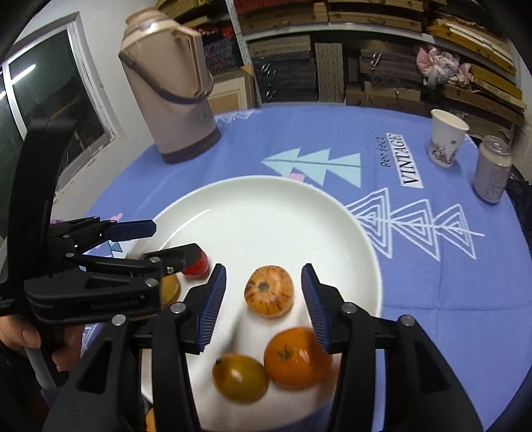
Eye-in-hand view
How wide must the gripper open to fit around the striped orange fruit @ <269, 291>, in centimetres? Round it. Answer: Close to 4 centimetres.
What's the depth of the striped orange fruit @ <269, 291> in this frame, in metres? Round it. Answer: 0.14 metres.
